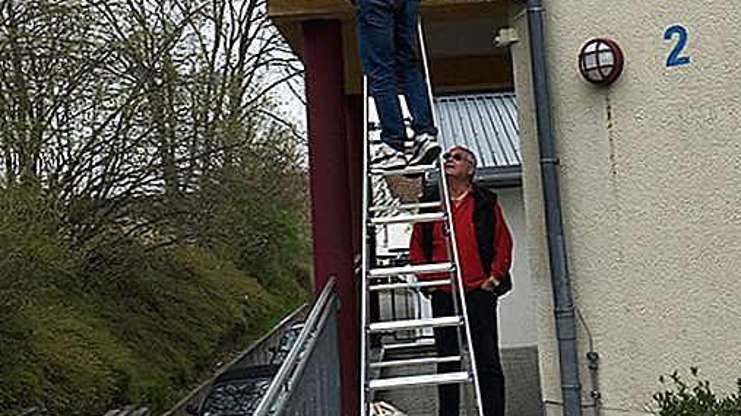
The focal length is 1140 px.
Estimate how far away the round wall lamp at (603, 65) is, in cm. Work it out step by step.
Edge pixels: (600, 37), (600, 87)
Actual size ≈ 29.4 cm
Size in the image = 87 - 37 = 50 px
Depth = focal length · actual size / size in the image = 1140 · 29.4 / 50 = 670.3 cm
